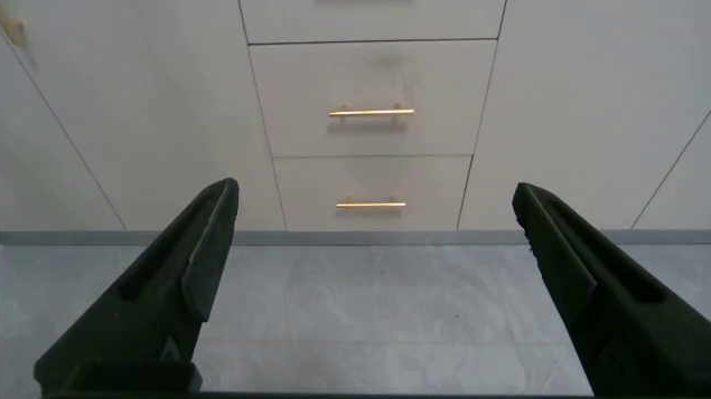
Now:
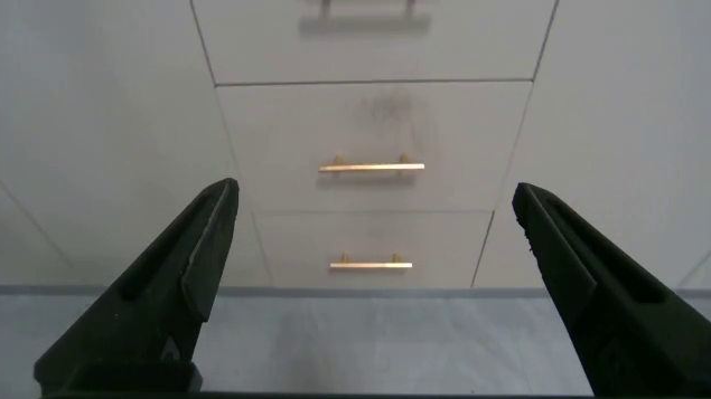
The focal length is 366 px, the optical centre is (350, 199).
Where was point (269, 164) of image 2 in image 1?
[288, 112]
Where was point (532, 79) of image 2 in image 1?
[497, 38]
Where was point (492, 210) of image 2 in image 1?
[471, 154]
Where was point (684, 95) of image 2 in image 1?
[616, 50]
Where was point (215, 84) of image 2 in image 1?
[248, 44]
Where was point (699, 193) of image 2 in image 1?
[640, 138]
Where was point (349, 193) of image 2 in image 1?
[353, 139]
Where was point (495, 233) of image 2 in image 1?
[475, 175]
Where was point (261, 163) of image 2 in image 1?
[282, 111]
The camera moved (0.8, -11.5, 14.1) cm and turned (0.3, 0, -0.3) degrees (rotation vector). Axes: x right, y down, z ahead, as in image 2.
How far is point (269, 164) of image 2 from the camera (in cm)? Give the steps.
Same point in image 1: (288, 112)
Lens distortion: small
Corrected for the turn = (288, 112) rotated by (-0.3, 0, 0.3) degrees = (289, 114)
Parallax in y = 114 - 164 = -50 px
Pixels from centre = 114 - 199 = -85 px
Depth = (focal length · move down - pixels from centre · move ahead) / parallax = (366 · (-11.5) - (-85) · 14.1) / (-50) = (-4209 - (-1198.5)) / (-50) = -3010.5 / (-50) = 60.2 cm
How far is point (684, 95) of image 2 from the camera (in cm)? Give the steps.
Same point in image 1: (616, 50)
Lens distortion: small
Corrected for the turn = (616, 50) rotated by (-0.3, 0, 0.3) degrees = (616, 54)
Parallax in x = 616 - 684 = -68 px
Pixels from centre = 616 - 350 = 266 px
Depth = (focal length · move right - pixels from centre · move ahead) / parallax = (366 · 0.8 - 266 · 14.1) / (-68) = (292.8 - 3750.6) / (-68) = -3457.8 / (-68) = 50.9 cm
